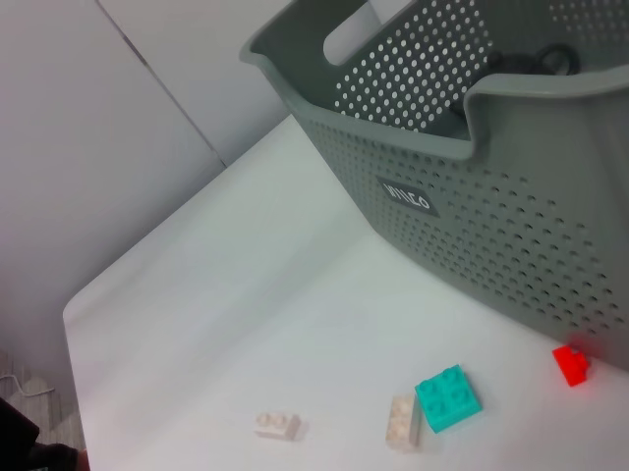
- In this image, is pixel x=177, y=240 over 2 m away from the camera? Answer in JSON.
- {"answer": false}
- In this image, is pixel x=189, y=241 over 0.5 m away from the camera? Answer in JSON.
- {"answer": true}
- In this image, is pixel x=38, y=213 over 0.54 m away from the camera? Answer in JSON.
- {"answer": true}
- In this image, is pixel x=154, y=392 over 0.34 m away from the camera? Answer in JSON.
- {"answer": true}
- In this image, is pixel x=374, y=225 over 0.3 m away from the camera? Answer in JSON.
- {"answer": true}
